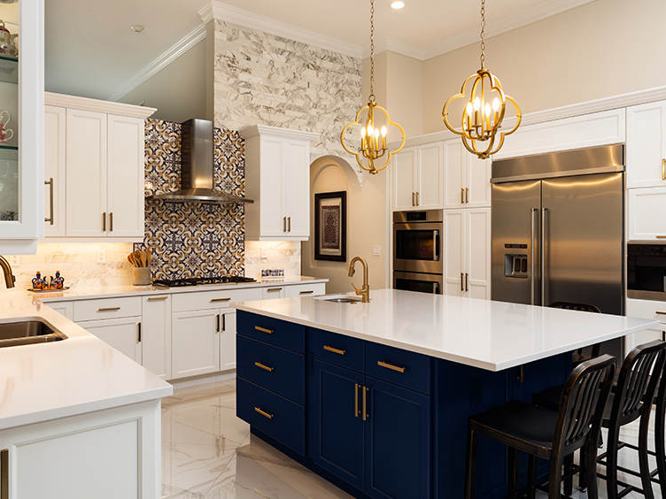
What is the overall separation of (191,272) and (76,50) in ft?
11.7

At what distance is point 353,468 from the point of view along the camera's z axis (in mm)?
2563

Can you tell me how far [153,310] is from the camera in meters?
4.35

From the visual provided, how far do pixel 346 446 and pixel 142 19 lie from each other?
16.4 ft

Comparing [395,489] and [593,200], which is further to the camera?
[593,200]

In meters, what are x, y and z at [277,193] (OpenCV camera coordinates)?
(-0.58, -0.59, 5.31)

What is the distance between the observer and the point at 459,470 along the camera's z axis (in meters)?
2.28

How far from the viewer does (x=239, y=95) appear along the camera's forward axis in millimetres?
5371

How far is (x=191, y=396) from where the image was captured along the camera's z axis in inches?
171

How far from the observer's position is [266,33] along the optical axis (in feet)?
18.4

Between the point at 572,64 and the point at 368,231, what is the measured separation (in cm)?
282

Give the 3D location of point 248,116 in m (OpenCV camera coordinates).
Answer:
(-0.91, -1.44, 5.44)

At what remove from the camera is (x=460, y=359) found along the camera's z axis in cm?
197

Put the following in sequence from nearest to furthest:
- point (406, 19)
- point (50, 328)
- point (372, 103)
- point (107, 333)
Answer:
point (50, 328)
point (372, 103)
point (107, 333)
point (406, 19)

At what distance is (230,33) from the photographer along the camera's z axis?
17.4 ft

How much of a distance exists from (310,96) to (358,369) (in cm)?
421

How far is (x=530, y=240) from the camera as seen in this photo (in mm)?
4685

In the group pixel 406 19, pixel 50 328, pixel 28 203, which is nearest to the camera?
pixel 28 203

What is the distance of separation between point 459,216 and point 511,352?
11.2 feet

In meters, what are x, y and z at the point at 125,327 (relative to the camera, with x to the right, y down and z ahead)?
(-1.75, 0.66, 4.21)

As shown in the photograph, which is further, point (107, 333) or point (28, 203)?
point (107, 333)

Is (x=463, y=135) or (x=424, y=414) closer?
(x=424, y=414)

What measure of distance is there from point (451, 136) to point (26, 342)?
432cm
